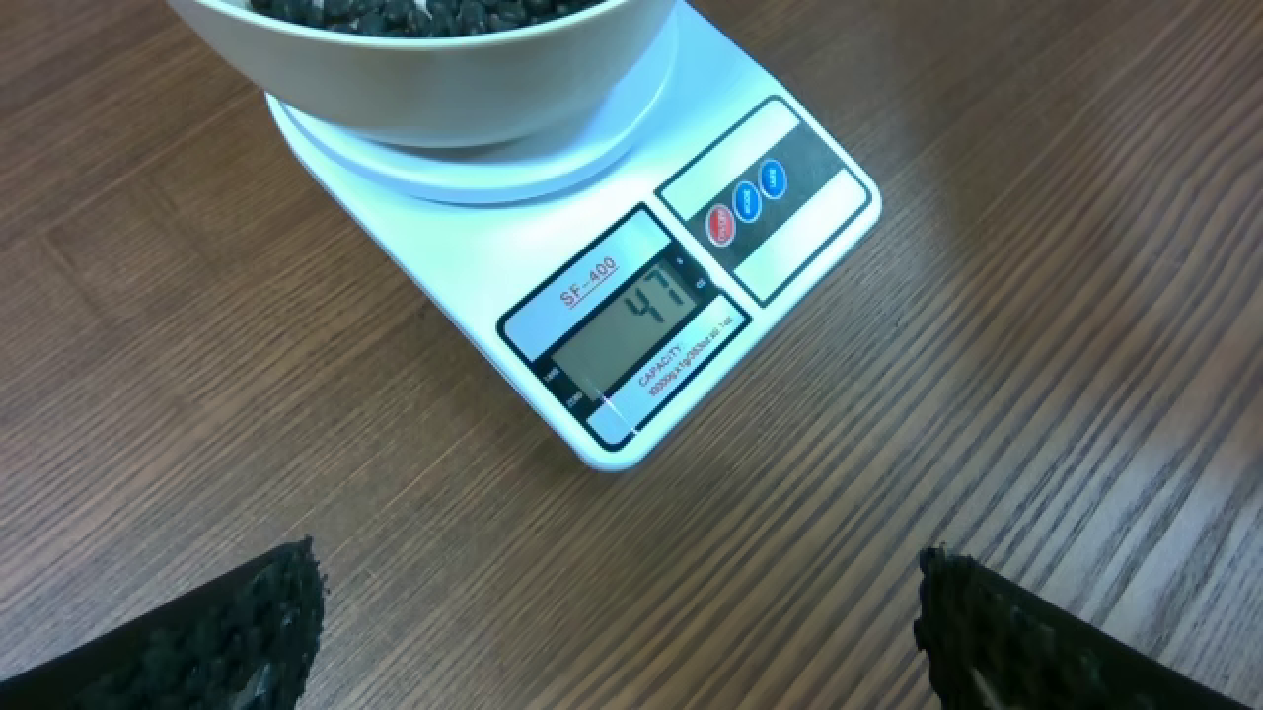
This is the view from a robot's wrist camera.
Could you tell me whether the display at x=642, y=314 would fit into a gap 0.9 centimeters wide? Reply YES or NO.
NO
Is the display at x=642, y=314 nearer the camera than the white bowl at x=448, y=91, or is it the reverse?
the white bowl
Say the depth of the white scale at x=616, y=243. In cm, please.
21.5 centimeters
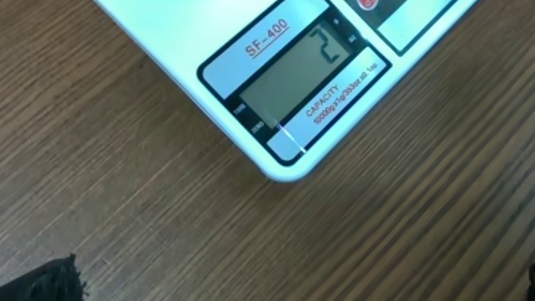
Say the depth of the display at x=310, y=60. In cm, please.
20.7 centimeters
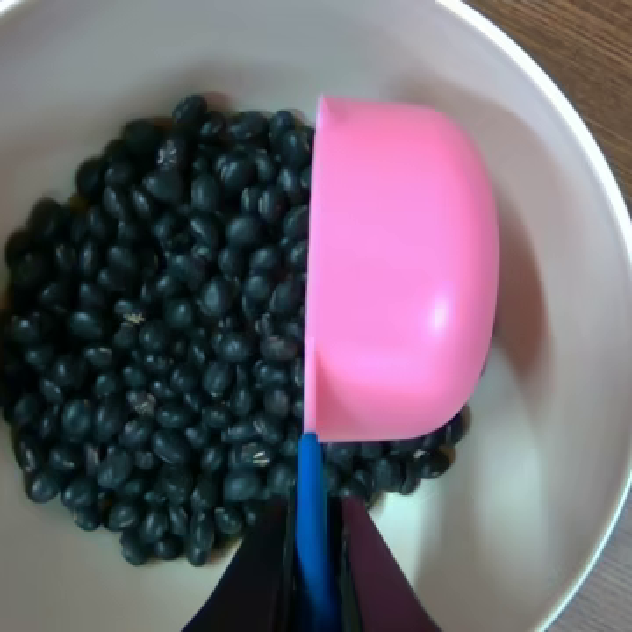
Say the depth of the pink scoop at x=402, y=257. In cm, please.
10.6 centimeters
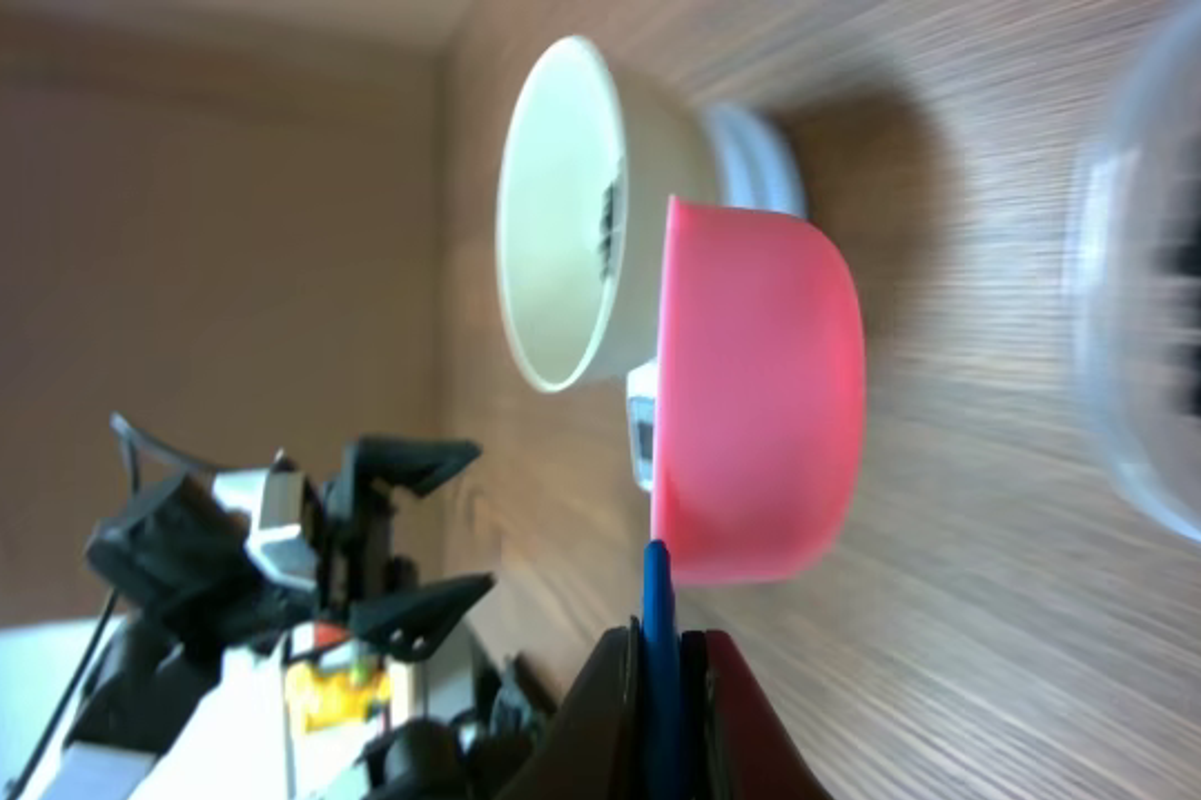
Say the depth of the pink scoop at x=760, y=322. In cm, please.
12.0 centimeters
